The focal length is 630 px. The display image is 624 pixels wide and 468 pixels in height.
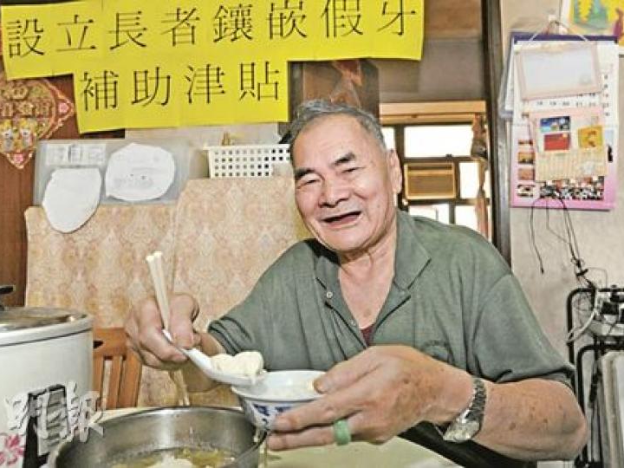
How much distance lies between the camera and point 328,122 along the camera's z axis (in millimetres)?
1344

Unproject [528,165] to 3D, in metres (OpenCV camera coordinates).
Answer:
(0.75, -0.24, 2.18)

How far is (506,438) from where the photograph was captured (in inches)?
40.0

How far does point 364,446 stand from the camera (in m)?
1.16

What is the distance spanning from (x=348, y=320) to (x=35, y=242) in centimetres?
150

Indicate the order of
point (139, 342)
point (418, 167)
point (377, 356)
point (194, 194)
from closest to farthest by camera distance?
point (377, 356) < point (139, 342) < point (194, 194) < point (418, 167)

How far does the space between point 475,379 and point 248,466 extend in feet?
1.35

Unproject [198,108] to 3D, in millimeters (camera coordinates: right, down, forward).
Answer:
(-430, -472, 2363)

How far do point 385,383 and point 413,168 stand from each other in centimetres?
202

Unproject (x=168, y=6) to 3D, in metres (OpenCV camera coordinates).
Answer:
(-0.54, -0.86, 2.38)

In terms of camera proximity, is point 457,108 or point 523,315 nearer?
point 523,315

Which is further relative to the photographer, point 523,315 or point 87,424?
point 523,315

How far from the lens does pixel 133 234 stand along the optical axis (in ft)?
7.70

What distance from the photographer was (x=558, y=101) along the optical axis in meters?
2.16

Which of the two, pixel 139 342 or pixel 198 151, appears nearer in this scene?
pixel 139 342

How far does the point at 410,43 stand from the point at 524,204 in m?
0.69

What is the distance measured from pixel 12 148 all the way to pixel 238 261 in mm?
1137

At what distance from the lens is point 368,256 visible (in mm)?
1447

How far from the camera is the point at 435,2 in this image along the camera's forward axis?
92.5 inches

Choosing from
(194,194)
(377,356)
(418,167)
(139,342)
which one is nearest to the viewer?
(377,356)

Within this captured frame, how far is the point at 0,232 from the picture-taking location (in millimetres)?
2602

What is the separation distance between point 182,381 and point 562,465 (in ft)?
4.64

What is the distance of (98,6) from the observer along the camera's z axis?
2432 millimetres
